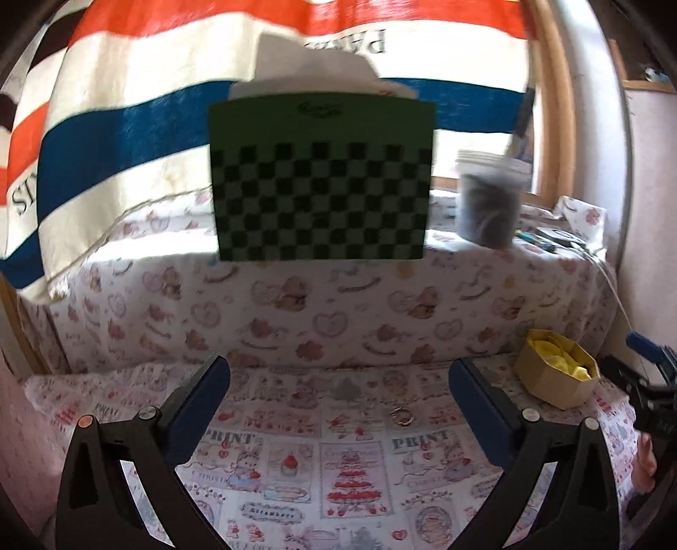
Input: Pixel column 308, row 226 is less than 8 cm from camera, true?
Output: nope
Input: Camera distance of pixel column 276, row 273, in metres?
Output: around 0.236 m
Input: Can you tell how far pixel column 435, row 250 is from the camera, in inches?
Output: around 9.4 in
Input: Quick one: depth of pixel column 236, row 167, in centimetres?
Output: around 17.1 cm
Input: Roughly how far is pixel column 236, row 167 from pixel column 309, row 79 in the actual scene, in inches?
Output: around 3.6 in
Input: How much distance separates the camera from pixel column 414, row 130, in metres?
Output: around 0.165 m
